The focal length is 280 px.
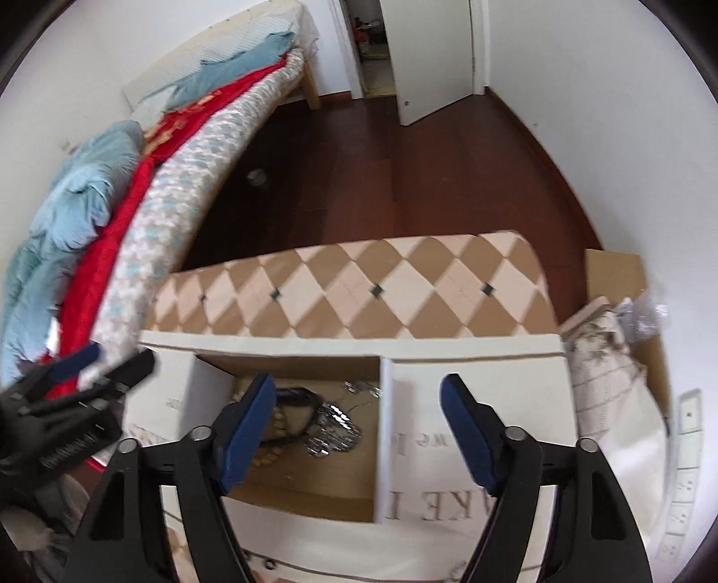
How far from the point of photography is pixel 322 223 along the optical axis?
1009 mm

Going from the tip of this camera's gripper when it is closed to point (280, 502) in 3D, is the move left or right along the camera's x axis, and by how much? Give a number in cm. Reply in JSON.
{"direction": "left", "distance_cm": 6.1}

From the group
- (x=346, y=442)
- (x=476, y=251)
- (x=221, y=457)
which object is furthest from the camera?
(x=476, y=251)

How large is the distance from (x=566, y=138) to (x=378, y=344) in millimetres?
1166

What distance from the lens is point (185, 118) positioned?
2.910ft

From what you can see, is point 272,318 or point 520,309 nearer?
point 520,309

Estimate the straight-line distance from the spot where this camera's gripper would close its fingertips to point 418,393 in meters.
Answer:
0.135

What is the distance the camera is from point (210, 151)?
615mm

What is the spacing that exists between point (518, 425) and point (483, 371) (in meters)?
0.065

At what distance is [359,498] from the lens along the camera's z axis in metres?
0.205

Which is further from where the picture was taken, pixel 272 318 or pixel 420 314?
pixel 272 318

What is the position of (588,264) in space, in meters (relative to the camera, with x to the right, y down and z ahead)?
(0.544, -0.094, 0.475)

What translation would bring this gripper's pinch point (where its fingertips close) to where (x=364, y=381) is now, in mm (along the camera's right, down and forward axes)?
(6, 36, 127)

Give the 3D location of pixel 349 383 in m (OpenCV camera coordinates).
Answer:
(-0.007, 0.075, 0.258)

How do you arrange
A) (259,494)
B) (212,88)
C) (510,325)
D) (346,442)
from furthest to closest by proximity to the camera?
(212,88)
(510,325)
(346,442)
(259,494)

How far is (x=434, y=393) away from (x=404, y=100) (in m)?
1.447

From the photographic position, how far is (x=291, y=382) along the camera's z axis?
268mm

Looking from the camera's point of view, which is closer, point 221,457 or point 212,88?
point 221,457

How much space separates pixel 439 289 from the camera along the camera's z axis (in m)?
0.287

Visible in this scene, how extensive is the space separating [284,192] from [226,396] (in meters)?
1.100

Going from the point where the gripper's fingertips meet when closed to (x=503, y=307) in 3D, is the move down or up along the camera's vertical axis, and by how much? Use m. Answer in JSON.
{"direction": "up", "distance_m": 0.034}

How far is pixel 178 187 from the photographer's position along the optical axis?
20.93 inches

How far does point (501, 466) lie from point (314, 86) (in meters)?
2.124

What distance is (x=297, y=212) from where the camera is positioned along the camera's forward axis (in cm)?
107.1

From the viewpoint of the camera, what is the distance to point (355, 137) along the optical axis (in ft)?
4.218

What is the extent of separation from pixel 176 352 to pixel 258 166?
135.4cm

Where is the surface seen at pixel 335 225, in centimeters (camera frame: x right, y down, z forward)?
(-8.0, -29.3, 99.1)
